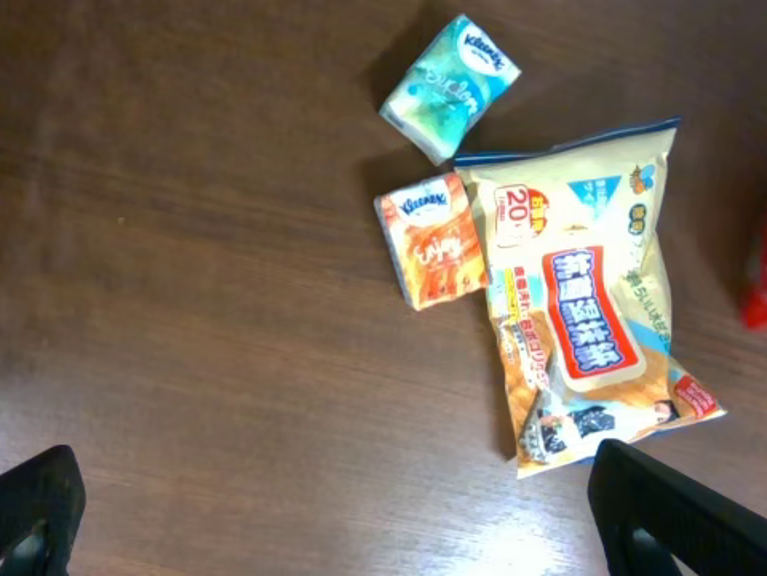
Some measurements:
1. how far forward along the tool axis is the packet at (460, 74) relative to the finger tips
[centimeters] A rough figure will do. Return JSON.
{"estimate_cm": 27}
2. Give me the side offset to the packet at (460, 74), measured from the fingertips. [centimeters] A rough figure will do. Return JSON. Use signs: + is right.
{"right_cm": 7}
